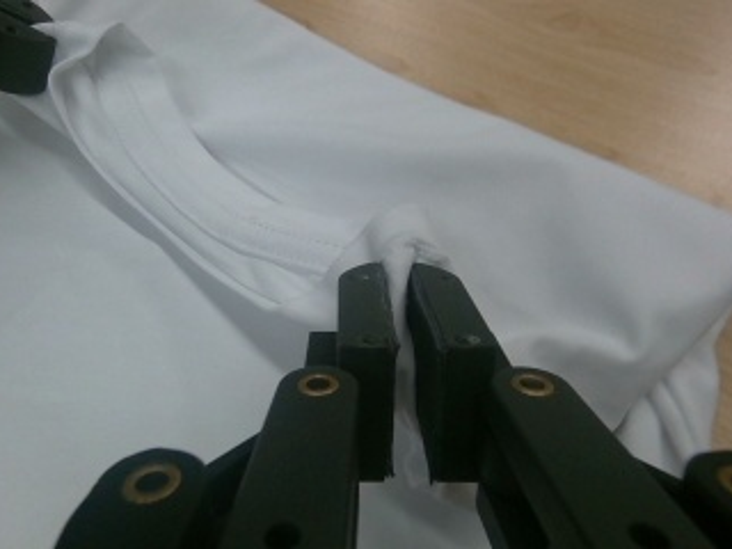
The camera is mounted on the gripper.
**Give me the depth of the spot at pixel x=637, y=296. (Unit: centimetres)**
9.9 centimetres

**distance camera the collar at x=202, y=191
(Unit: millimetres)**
152 millimetres

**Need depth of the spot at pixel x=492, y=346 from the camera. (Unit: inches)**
2.9 inches

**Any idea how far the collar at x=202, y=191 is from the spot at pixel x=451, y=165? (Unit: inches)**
3.0 inches

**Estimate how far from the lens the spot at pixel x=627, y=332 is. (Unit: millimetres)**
96 millimetres

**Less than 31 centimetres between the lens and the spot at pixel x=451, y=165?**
yes

